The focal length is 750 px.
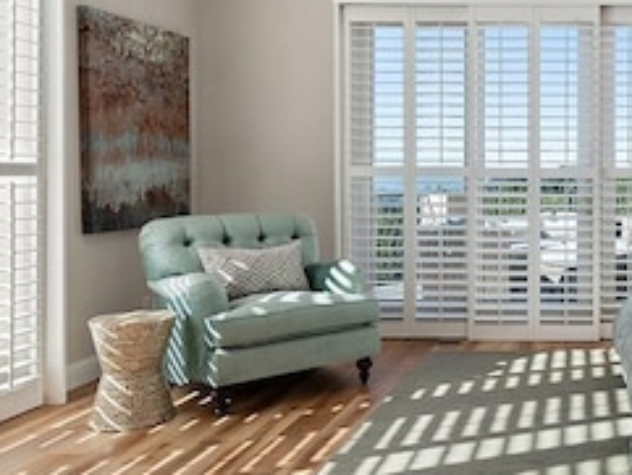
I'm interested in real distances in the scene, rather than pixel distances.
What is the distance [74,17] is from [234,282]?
1587 millimetres

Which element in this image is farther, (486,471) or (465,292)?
(465,292)

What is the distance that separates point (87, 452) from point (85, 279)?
111cm

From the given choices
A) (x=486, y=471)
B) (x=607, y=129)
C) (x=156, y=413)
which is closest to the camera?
(x=486, y=471)

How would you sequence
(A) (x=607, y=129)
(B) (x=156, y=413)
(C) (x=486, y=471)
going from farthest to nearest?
(A) (x=607, y=129) → (B) (x=156, y=413) → (C) (x=486, y=471)

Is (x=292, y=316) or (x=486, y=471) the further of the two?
(x=292, y=316)

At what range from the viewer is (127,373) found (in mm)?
3728

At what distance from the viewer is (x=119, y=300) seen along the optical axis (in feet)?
15.3

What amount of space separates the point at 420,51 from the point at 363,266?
1470 mm

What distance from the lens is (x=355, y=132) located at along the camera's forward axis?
4998mm

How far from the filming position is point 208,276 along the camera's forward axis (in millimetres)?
3988

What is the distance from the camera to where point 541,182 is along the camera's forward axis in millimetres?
4639

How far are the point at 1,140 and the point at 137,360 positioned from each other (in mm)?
1180

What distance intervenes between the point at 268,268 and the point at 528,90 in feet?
6.40

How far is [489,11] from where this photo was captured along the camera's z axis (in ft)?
15.2

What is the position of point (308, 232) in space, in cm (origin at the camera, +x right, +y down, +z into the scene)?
(-1, -5, 462)

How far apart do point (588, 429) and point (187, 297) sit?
1950 mm

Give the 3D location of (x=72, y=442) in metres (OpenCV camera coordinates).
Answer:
(-0.97, 0.84, 3.66)

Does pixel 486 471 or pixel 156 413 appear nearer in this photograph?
pixel 486 471

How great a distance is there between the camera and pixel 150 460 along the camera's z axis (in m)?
3.37

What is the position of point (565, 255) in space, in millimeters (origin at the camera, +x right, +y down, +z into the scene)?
(1610, 126, 4667)

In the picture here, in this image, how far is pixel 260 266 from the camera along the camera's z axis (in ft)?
14.0

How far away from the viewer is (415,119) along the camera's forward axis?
4.84 meters
